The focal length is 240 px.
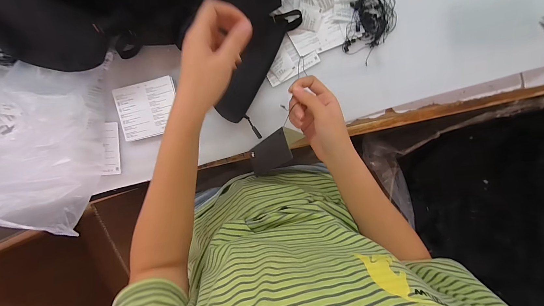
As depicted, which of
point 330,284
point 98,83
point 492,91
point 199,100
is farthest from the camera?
point 492,91

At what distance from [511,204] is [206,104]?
89.5 cm

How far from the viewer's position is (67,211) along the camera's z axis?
370mm

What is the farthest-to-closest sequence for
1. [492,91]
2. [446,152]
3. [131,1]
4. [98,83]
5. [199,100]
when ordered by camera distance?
[446,152], [492,91], [98,83], [131,1], [199,100]

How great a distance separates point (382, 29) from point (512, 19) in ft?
0.888

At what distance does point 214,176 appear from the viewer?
20.72 inches

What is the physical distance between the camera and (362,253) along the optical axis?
0.894ft

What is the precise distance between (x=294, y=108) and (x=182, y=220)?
0.688 ft

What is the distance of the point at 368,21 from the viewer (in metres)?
0.445

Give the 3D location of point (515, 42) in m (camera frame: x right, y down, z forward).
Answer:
(0.468, -0.213, 0.469)

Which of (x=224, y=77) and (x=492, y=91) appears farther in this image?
(x=492, y=91)

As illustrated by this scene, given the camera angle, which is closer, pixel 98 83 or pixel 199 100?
pixel 199 100

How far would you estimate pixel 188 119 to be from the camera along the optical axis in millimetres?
271

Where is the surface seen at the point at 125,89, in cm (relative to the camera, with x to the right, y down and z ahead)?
(-24.6, -10.8, 41.1)

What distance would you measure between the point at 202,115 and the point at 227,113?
0.427 ft

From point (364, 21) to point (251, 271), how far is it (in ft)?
1.484

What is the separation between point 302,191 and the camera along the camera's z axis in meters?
0.390

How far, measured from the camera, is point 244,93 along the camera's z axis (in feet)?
1.322

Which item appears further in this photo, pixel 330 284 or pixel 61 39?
pixel 61 39

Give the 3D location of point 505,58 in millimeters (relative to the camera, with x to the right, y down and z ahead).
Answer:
(456, -184, 476)

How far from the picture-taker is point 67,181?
36.6cm

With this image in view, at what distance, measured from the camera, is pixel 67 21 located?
1.074ft

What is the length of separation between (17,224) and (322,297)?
41.8cm
